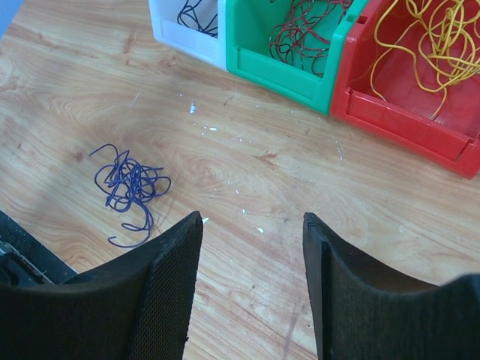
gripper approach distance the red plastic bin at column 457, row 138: 83 mm
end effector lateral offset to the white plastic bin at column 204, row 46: 60 mm to the left
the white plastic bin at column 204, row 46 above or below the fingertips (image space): above
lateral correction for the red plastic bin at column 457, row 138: right
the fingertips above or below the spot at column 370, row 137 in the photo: below
